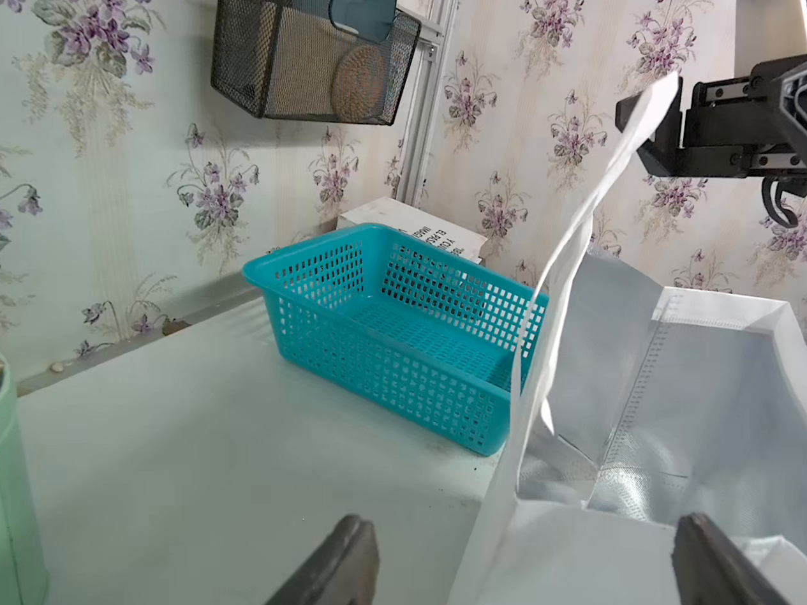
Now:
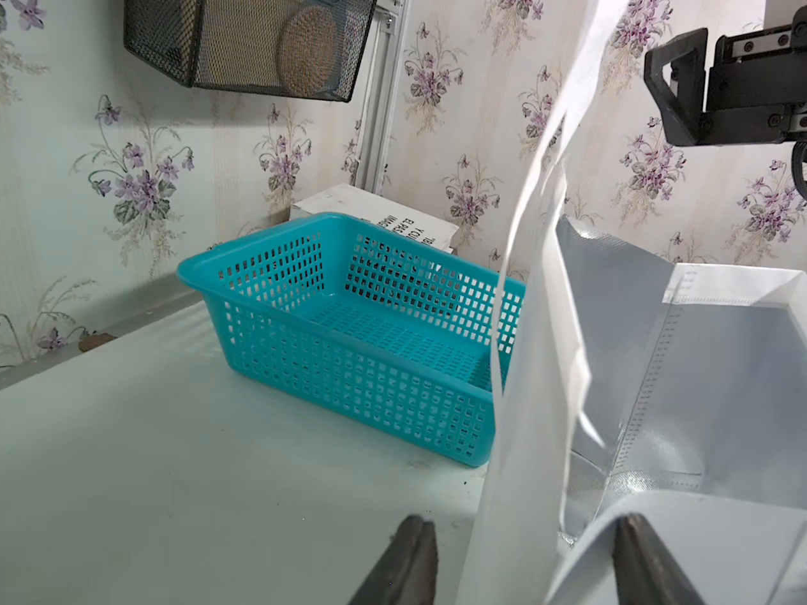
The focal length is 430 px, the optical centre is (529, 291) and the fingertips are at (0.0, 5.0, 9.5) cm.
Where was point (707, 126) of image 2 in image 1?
[682, 160]
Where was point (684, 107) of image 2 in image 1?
[658, 145]
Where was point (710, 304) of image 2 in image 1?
[697, 324]
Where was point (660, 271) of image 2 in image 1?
[650, 292]
